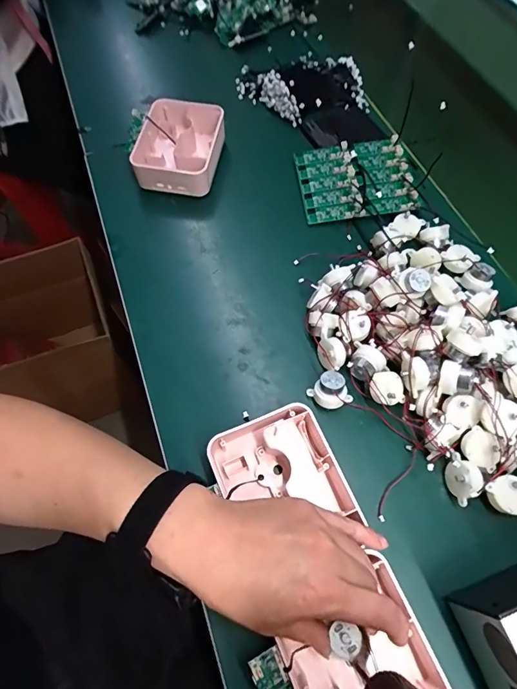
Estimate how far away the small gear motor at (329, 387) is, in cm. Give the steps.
Opposite edges: (321, 375), (350, 403)
True size: about 4.0 cm
Size in the image = sqrt((350 - 321)^2 + (403 - 375)^2) = 40 px
Focal length: about 390 px
Distance from the camera = focal length * true size / size in the image = 390 * 4.0 / 40 = 39.0 cm
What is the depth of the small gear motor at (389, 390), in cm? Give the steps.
Opposite edges: (369, 388), (404, 388)
True size: about 3.5 cm
Size in the image = 404 - 369 = 35 px
Distance from the camera = focal length * true size / size in the image = 390 * 3.5 / 35 = 39.0 cm
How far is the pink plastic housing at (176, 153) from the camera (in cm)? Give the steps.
Opposite edges: (176, 99), (176, 194)
True size: about 12.6 cm
Size in the image = 194 - 99 = 95 px
Distance from the camera = focal length * true size / size in the image = 390 * 12.6 / 95 = 51.7 cm
